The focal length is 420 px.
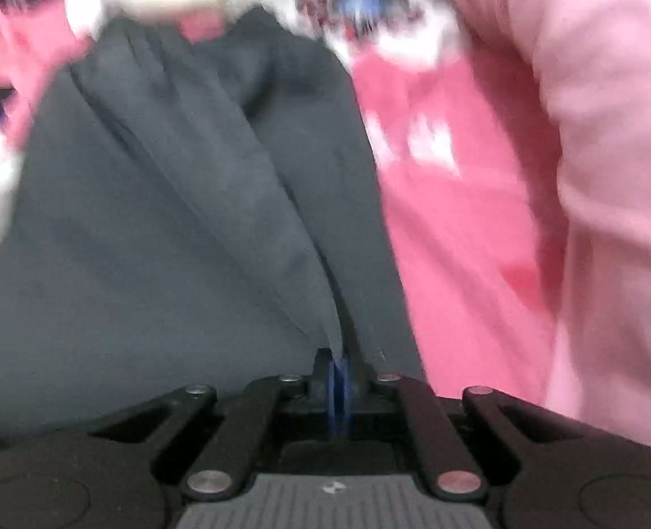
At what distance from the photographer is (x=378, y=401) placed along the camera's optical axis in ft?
0.31

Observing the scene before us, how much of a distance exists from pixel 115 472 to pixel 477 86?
28.9cm

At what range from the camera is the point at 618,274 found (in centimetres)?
13.0

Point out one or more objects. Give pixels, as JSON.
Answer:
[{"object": "dark grey trousers", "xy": [168, 226]}]

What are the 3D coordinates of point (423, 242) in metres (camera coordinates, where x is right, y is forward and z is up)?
(0.051, 0.218, 0.012)

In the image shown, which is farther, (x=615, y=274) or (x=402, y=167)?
(x=402, y=167)

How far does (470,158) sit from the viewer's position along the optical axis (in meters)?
0.23

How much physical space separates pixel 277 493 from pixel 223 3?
1.288 feet

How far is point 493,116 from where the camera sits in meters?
0.25

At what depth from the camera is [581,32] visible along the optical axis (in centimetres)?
13.2

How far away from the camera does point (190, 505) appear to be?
0.170 ft

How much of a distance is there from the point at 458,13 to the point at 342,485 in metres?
0.34

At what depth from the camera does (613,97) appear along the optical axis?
12.1 centimetres

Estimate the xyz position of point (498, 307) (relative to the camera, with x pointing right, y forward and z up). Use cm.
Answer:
(8.7, 19.9, -2.2)

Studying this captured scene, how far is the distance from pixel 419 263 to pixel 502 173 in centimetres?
7.9

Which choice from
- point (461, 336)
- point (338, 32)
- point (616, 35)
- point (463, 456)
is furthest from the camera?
point (338, 32)

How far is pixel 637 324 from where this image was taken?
11.8cm

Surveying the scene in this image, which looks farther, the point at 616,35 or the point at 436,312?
the point at 436,312
